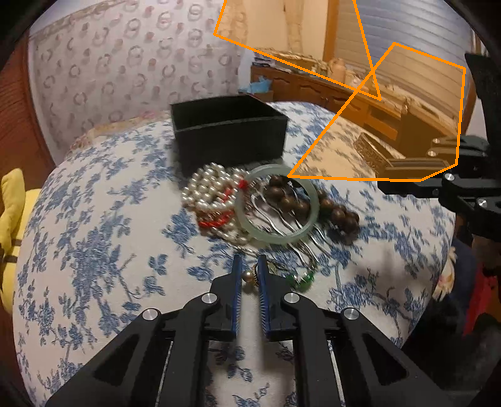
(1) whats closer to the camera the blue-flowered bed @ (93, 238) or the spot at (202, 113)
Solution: The blue-flowered bed @ (93, 238).
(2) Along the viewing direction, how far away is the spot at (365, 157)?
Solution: Roughly 10.8 centimeters.
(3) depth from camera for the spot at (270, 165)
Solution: Roughly 17.3 centimeters.
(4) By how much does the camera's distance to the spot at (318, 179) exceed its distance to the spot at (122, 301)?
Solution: Roughly 10.6 centimeters.
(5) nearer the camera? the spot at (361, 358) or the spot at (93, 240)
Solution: The spot at (361, 358).
